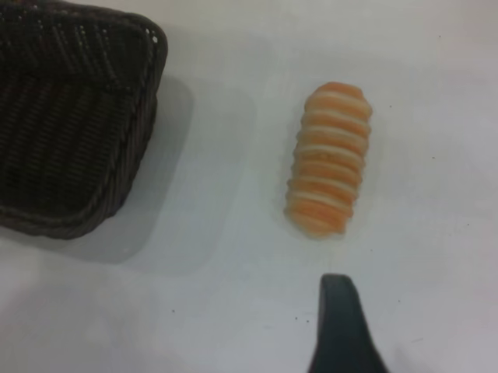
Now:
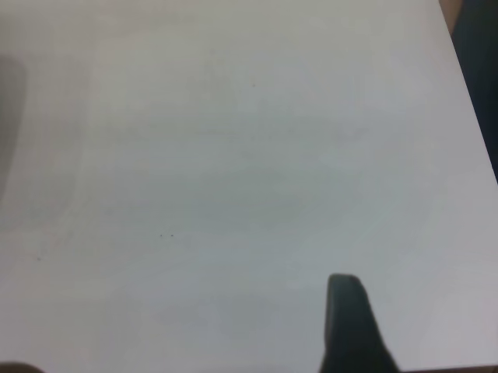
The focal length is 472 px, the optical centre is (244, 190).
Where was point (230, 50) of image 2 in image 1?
[414, 109]
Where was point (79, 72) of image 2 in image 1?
[244, 110]
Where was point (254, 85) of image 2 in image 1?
[434, 157]
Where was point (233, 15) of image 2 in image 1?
[425, 64]
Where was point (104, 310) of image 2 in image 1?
out of view
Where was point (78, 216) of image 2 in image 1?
[217, 273]
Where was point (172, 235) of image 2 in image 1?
[308, 321]
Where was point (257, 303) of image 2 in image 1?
out of view
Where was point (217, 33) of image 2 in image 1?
[402, 85]
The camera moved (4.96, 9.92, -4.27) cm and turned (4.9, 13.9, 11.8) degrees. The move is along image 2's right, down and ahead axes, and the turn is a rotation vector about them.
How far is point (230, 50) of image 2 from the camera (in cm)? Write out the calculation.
In image 1: (414, 109)
Lens distortion: small
With the camera's turn undone = (414, 109) rotated by (-4.9, -13.9, -11.8) degrees = (278, 133)
Parallax in y = 133 − 50 = 83 px
Pixels from centre = 133 − 190 = -57 px
Depth = (focal length × move down − pixels from centre × move ahead) ÷ parallax = (472 × 9.92 − (-57) × (-4.27)) ÷ 83 = (4682.24 − 243.39) ÷ 83 = 4438.85 ÷ 83 = 53.5 cm
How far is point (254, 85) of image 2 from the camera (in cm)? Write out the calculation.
In image 1: (434, 157)
Lens distortion: small
With the camera's turn undone = (434, 157) rotated by (-4.9, -13.9, -11.8) degrees = (305, 174)
Parallax in y = 174 − 85 = 89 px
Pixels from centre = 174 − 190 = -16 px
Depth = (focal length × move down − pixels from centre × move ahead) ÷ parallax = (472 × 9.92 − (-16) × (-4.27)) ÷ 89 = (4682.24 − 68.32) ÷ 89 = 4613.92 ÷ 89 = 51.8 cm
